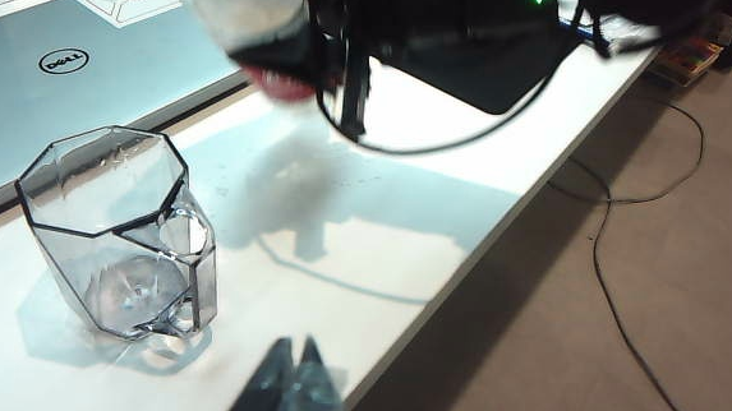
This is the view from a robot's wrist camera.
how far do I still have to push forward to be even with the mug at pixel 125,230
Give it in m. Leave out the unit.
0.15

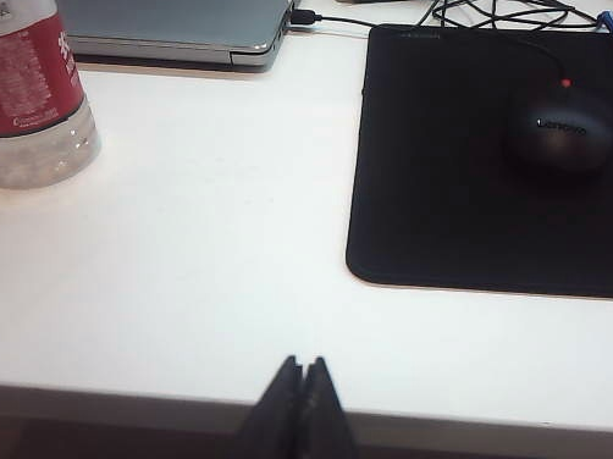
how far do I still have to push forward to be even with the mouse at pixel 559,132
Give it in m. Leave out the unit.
0.21

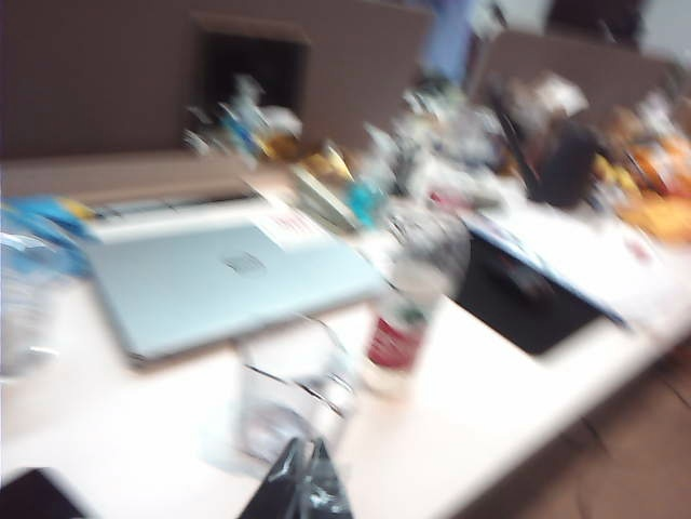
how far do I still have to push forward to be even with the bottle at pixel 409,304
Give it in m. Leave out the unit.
0.30

